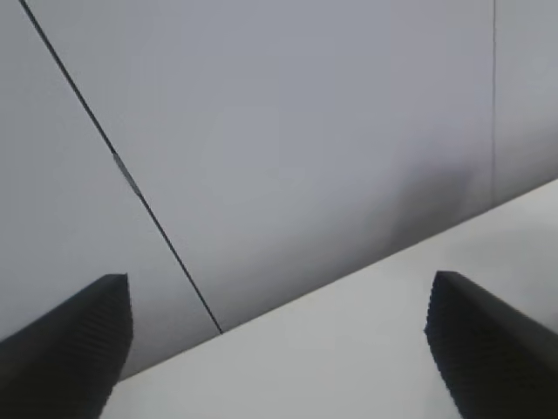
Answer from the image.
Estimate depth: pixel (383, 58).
~43.9 cm
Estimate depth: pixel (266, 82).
~40.2 cm
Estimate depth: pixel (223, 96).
~39.2 cm
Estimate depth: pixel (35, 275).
~41.7 cm
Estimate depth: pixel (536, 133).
~59.4 cm
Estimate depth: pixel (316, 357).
~42.5 cm
